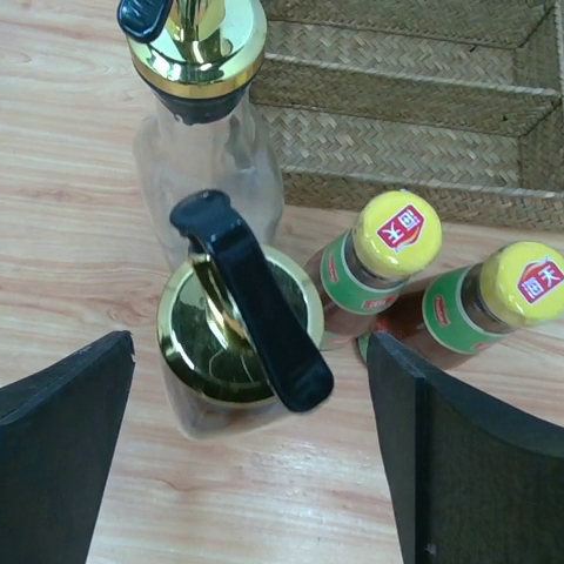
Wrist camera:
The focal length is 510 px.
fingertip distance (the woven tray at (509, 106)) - 33.7 cm
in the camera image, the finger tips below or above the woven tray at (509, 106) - below
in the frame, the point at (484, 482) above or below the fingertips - below
